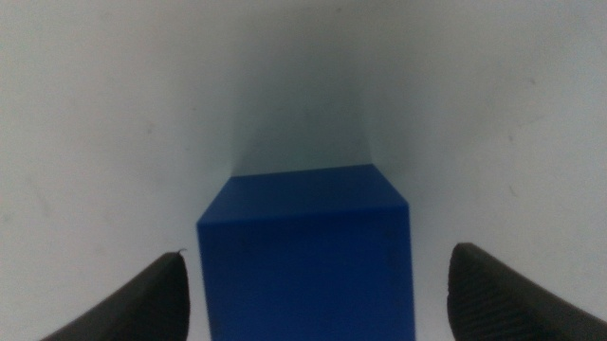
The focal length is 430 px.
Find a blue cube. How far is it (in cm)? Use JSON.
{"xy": [305, 256], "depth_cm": 10.4}
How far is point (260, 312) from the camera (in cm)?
10.6
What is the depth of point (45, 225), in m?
0.153
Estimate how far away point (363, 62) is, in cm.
14.4
